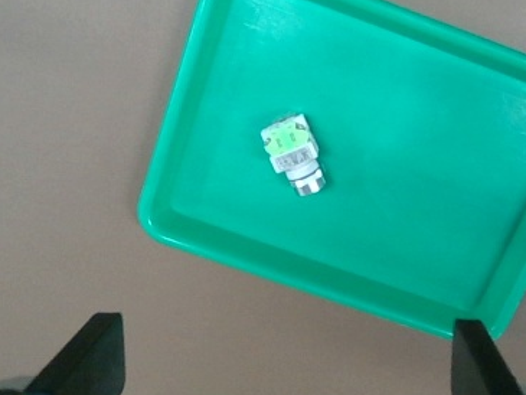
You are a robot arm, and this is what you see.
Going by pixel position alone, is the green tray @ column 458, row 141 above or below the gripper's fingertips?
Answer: above
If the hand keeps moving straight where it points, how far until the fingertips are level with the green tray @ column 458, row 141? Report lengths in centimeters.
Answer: 31.5
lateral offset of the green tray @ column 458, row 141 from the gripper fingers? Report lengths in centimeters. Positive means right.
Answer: +12.4
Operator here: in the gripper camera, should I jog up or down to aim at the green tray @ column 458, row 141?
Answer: up
